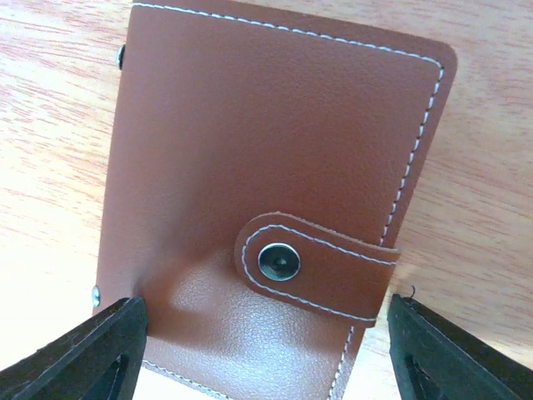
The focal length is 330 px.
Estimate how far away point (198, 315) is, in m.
0.089
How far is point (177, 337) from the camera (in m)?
0.093
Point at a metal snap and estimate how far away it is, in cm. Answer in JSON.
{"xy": [278, 260], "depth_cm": 7.5}
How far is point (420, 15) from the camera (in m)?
0.079
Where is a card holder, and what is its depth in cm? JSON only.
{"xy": [275, 129], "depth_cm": 7.3}
